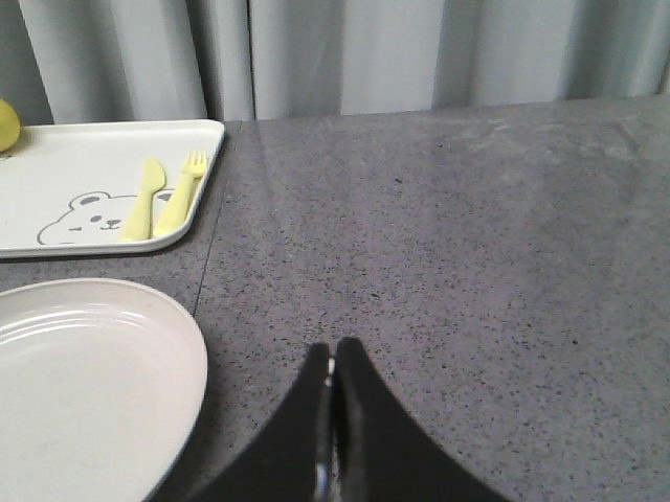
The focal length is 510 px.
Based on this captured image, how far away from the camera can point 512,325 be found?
33.3cm

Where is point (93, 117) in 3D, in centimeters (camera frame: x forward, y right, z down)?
(67.0, -30.7, -15.6)

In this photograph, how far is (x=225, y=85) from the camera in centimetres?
64.2

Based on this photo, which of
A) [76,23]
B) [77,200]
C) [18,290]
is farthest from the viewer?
[76,23]

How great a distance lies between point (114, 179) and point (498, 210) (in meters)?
0.372

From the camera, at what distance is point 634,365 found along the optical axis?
0.302m

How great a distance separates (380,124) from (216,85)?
214 mm

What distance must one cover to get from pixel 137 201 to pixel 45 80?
0.912 feet

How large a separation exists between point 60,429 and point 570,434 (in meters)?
0.266

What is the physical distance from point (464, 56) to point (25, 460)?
2.039ft

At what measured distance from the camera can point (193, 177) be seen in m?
0.506

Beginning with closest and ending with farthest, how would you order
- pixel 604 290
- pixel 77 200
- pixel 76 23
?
1. pixel 604 290
2. pixel 77 200
3. pixel 76 23

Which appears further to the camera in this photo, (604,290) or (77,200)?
(77,200)

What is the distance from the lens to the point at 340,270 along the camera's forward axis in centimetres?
38.8

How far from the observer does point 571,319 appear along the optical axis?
1.104 ft

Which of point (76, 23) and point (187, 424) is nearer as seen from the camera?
point (187, 424)

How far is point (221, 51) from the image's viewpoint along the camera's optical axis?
618 mm

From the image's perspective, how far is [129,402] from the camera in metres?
0.289

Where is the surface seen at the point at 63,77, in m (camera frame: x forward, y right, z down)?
(0.631, -0.326, -0.195)

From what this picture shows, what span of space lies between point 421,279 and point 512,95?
16.60 inches

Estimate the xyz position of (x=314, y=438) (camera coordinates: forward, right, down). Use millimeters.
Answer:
(75, -3, 29)

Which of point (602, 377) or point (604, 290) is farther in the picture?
point (604, 290)

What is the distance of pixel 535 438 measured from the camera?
264mm
